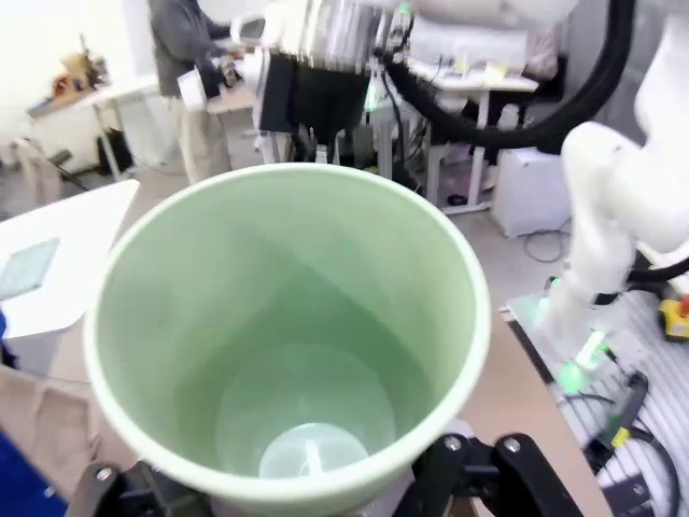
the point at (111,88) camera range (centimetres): 252.2
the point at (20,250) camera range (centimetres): 81.5
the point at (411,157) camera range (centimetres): 240.5
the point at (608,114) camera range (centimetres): 256.2
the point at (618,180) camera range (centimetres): 41.6
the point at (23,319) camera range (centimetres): 62.4
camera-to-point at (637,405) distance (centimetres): 48.4
